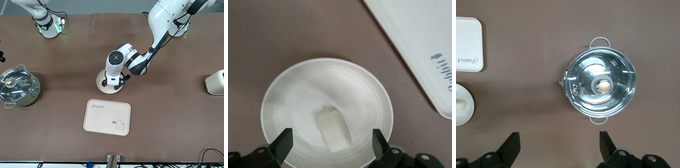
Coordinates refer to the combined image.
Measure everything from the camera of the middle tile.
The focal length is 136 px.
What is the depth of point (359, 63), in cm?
20.5
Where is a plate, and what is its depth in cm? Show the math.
Position in the image: (298, 84)
Endpoints: (260, 112), (393, 112)
Apparent size = 393 - 260 = 133 px
True size ≈ 19.4 cm
Distance from the camera = focal length * true size / apparent size = 136 * 19.4 / 133 = 19.8 cm
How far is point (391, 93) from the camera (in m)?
0.22
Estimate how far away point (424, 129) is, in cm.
23.8
